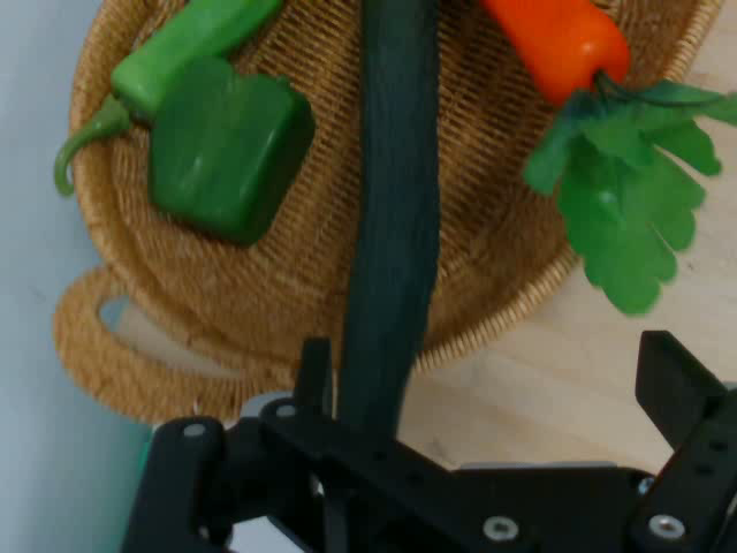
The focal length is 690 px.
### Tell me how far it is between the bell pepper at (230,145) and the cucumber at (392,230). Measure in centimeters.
9.1cm.

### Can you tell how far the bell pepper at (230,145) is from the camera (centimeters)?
32.5cm.

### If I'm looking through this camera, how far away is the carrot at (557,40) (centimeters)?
29.2cm.

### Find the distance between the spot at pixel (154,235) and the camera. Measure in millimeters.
356mm.

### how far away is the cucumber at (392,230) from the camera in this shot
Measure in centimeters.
29.1cm.

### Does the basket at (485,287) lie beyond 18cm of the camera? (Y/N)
Y.

